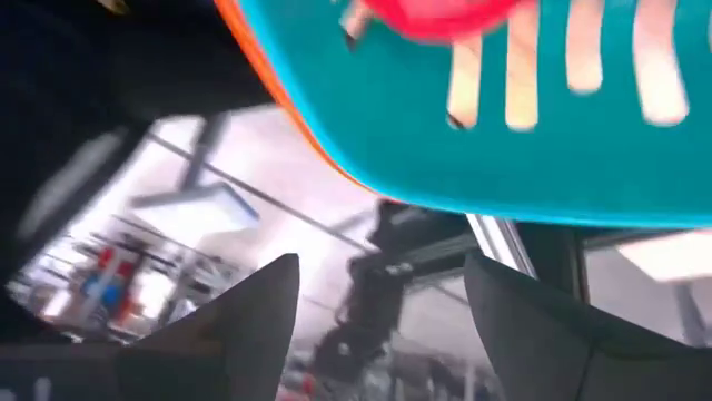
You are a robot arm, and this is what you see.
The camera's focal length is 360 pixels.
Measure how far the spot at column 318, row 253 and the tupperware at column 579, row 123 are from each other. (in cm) 211.3 cm
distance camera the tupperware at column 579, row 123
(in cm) 15.7 cm
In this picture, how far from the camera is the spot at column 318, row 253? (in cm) 221.8 cm
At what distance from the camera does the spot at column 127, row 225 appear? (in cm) 211.1 cm
